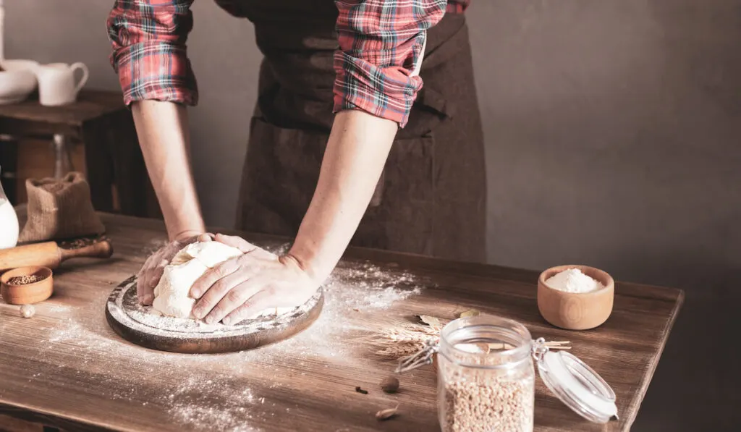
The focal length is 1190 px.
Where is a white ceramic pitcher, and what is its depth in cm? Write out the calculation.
Pixel: (60, 83)
Edges: (38, 93), (87, 69)
Apparent size = √((87 − 38)² + (93 − 69)²) = 55 px
Actual size ≈ 12.0 cm
Depth = focal length × actual size ÷ apparent size = 1190 × 12.0 ÷ 55 = 259.6 cm
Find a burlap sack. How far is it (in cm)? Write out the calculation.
Pixel: (60, 210)
Edges: (28, 214), (92, 205)
Apparent size = √((92 − 28)² + (214 − 205)²) = 65 px
Actual size ≈ 9.7 cm
Depth = focal length × actual size ÷ apparent size = 1190 × 9.7 ÷ 65 = 177.6 cm
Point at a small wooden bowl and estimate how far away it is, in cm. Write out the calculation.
Pixel: (576, 302)
Edges: (538, 302), (613, 300)
Apparent size = √((613 − 538)² + (302 − 300)²) = 75 px
Actual size ≈ 9.4 cm
Depth = focal length × actual size ÷ apparent size = 1190 × 9.4 ÷ 75 = 149.1 cm
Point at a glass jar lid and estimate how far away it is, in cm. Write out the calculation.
Pixel: (578, 386)
Edges: (542, 355), (616, 419)
Apparent size = √((616 − 542)² + (419 − 355)²) = 98 px
Actual size ≈ 10.8 cm
Depth = focal length × actual size ÷ apparent size = 1190 × 10.8 ÷ 98 = 131.1 cm
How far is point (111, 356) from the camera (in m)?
1.440
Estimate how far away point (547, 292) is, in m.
1.500
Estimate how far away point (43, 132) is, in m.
2.615
